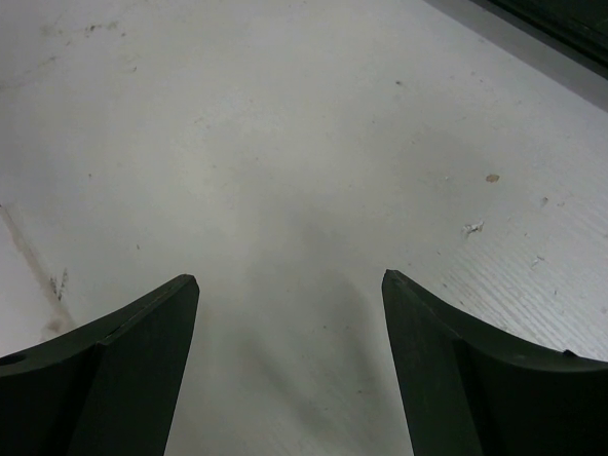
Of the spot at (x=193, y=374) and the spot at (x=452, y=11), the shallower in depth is the spot at (x=193, y=374).
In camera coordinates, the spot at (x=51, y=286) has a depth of 0.220 m.
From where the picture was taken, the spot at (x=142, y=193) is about 0.226 m away.
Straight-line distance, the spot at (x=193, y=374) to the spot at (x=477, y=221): 0.152 m.
